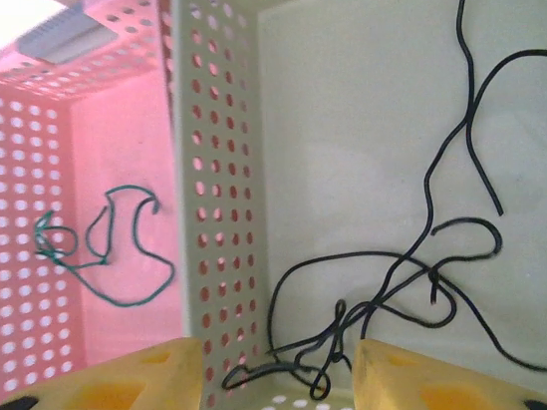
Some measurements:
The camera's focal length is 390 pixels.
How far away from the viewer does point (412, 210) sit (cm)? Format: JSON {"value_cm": 23.1}
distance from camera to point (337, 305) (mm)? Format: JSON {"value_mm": 250}
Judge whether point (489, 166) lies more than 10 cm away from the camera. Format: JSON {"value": true}
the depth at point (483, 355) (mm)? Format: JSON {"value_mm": 211}
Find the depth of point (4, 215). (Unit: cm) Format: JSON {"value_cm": 32.4}
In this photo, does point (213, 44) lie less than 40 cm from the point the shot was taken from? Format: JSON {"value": true}
